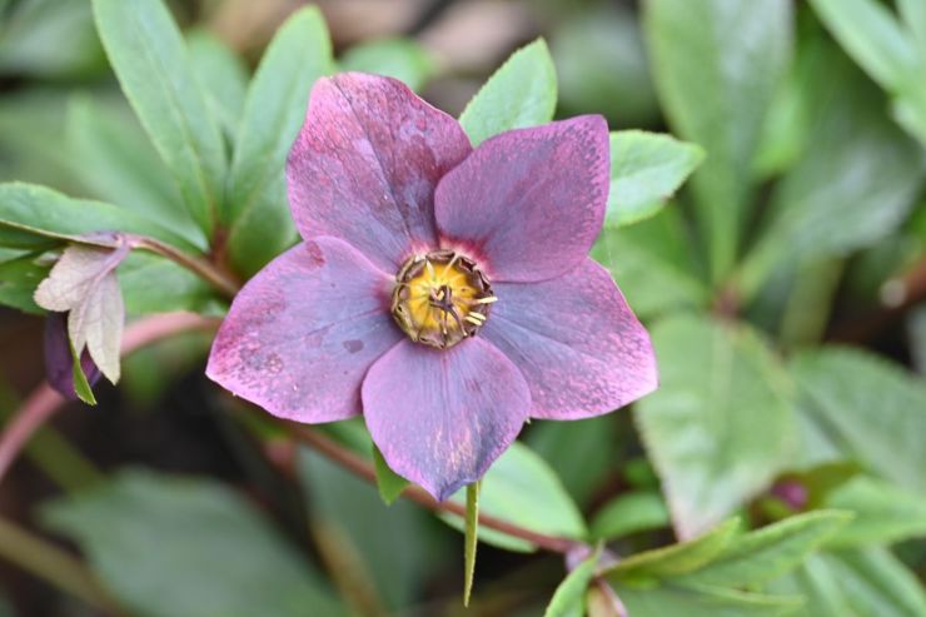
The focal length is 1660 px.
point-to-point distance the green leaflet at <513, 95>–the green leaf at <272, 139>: 0.05 m
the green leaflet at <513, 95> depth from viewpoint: 0.26 m
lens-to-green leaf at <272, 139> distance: 0.29 m
